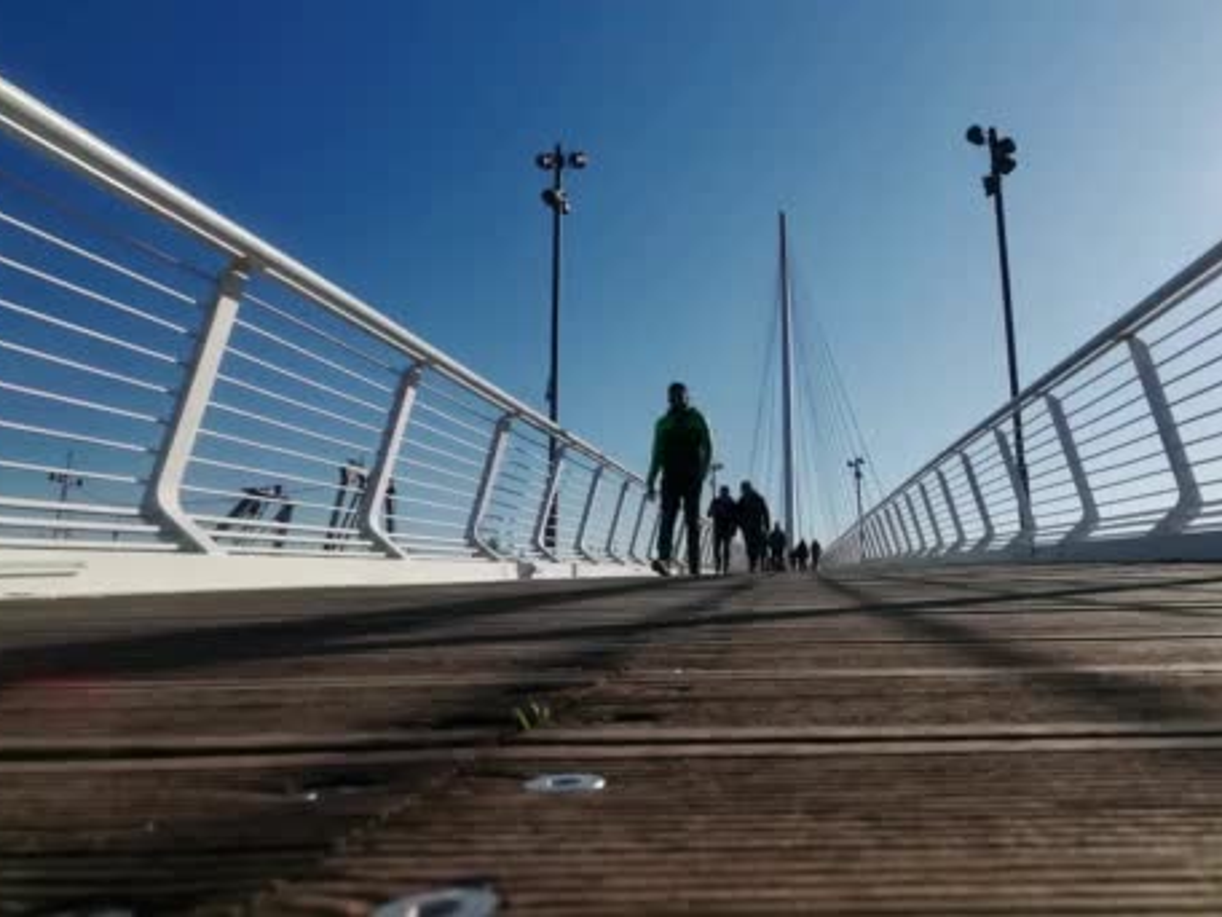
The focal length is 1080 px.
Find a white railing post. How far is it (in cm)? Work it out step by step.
Position in the image: (194, 411)
Edge pixels: (170, 532), (234, 261)
Size in pixels = √((234 − 170)² + (532 − 261)²) = 278 px
True size ≈ 119.0 cm
Distance from the camera = focal length × true size ÷ size in pixels = 1080 × 119.0 ÷ 278 = 462.3 cm
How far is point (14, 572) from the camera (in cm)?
422.4
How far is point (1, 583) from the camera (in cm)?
417.0
